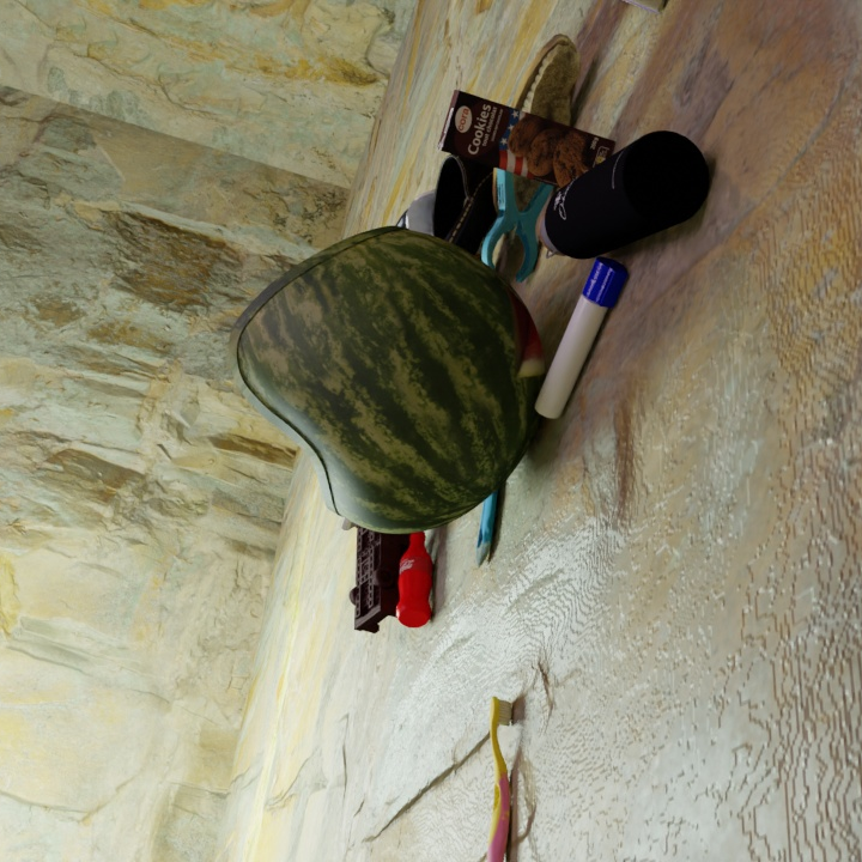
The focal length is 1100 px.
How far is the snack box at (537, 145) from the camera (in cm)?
94.1
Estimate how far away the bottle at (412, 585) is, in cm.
118.0
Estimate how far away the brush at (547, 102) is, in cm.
110.2
